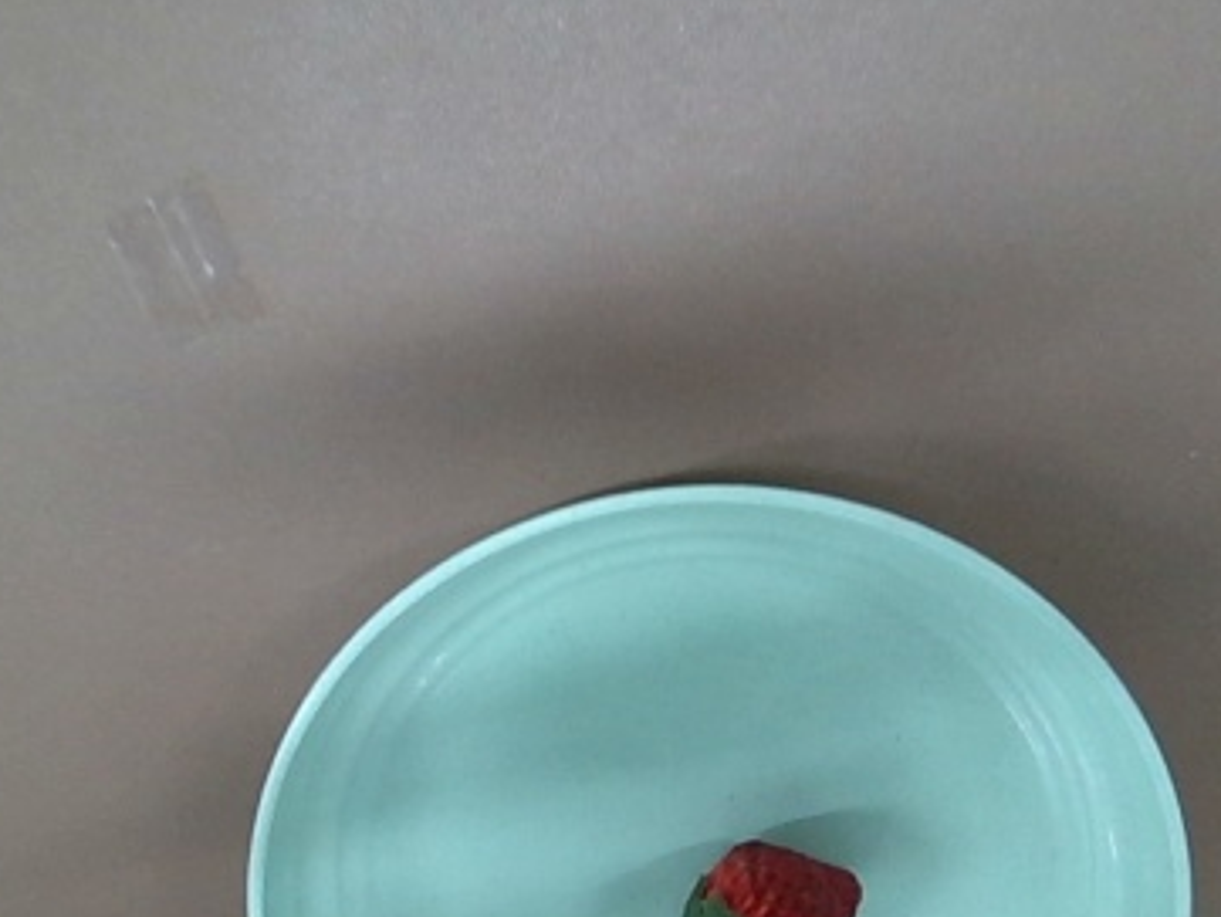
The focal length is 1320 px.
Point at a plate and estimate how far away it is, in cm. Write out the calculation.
Location: (647, 678)
Endpoints: (251, 898), (1188, 898)
Size in pixels = 1188 - 251 = 937 px
Actual size ≈ 19.3 cm
Distance = focal length × actual size / size in pixels = 1320 × 19.3 / 937 = 27.2 cm
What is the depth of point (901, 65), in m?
0.246
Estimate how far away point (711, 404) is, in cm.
26.7
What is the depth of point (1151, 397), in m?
0.263
